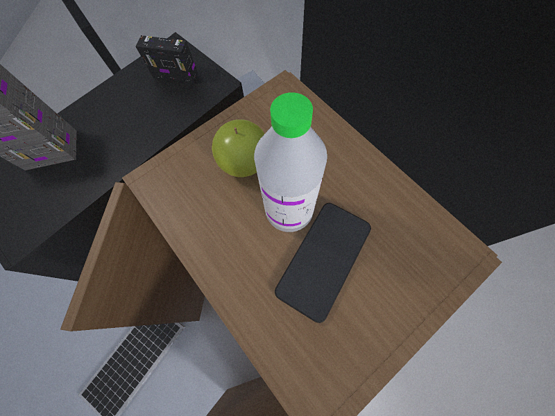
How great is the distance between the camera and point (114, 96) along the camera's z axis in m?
0.550

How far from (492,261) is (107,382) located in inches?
37.56

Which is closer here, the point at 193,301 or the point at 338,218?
the point at 338,218

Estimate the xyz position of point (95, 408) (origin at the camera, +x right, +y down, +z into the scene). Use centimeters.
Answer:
(-49.2, 54.3, 76.0)

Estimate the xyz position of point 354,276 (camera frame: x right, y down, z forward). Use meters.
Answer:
(0.096, 0.086, 0.351)

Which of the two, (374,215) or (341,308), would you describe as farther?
(374,215)

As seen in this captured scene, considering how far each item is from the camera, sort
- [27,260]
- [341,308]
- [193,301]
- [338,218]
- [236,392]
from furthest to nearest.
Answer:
[193,301] > [236,392] > [27,260] > [338,218] > [341,308]

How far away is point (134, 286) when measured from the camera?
0.466m

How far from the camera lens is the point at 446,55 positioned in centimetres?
74.3

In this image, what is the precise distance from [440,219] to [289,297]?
0.224 m

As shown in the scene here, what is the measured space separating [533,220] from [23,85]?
1189 mm

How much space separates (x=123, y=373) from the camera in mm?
785

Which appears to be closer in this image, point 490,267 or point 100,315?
point 490,267

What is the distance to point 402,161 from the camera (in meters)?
1.135

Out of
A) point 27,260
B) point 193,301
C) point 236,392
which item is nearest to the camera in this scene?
point 27,260

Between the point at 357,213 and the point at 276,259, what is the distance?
0.412 feet

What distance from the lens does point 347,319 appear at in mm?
334

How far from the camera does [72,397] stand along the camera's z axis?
78.3cm

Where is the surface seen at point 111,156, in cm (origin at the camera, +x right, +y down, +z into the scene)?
(-29.6, -9.2, 50.2)

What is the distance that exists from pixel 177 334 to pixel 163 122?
2.001ft

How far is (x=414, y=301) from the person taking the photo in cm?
33.9

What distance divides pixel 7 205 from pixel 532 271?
2075mm

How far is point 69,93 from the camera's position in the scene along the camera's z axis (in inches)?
78.45
